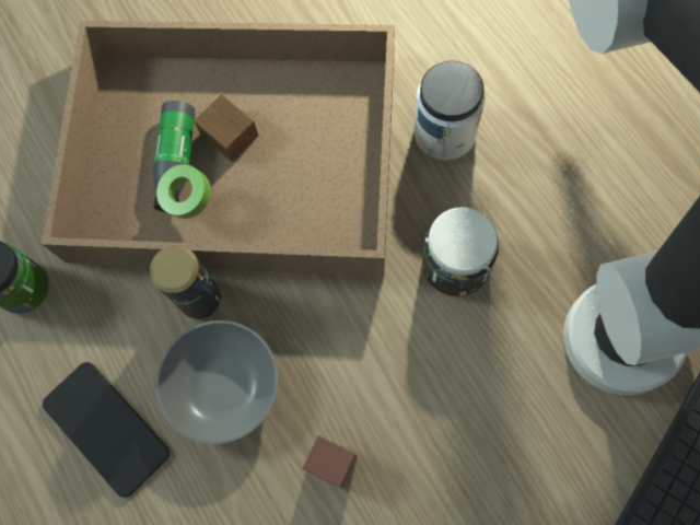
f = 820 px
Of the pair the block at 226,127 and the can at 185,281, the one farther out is the block.
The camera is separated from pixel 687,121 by 40.7 inches.
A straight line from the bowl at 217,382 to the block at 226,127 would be 12.3 inches long.
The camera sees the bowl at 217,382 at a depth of 37.8 inches.
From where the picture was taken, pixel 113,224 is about 40.3 inches away.
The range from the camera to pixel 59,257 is 39.1 inches.
